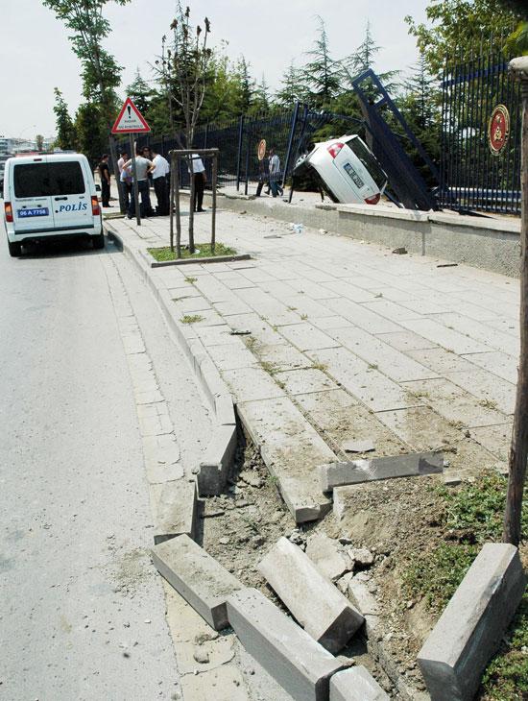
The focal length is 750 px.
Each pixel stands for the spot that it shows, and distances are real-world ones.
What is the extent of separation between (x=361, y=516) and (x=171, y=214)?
31.7 feet

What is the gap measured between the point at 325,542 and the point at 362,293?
597cm

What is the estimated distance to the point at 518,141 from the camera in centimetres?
977

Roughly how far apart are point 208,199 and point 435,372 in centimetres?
2012

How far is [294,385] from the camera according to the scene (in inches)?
223

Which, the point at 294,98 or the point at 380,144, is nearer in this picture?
the point at 380,144

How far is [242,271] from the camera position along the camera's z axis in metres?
11.1

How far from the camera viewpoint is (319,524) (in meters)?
3.69

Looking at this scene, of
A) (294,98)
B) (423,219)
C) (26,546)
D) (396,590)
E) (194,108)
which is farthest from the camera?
(294,98)

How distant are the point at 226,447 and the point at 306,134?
48.8 ft

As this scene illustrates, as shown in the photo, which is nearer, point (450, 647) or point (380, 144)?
point (450, 647)

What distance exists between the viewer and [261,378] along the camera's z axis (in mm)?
5859

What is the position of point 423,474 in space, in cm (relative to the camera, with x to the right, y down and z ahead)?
(83, 64, 390)

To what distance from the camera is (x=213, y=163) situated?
476 inches

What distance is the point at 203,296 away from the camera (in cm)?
923

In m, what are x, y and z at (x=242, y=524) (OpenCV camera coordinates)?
(-0.11, 0.91, 3.92)

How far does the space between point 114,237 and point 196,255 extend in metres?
6.11

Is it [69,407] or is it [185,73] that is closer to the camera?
[69,407]

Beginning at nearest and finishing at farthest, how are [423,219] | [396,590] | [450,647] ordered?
[450,647] < [396,590] < [423,219]

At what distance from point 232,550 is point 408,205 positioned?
11044 mm

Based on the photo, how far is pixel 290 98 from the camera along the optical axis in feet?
92.2

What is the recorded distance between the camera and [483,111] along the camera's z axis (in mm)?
10422

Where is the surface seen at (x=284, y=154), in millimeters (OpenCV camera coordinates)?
(516, -4909, 18828)
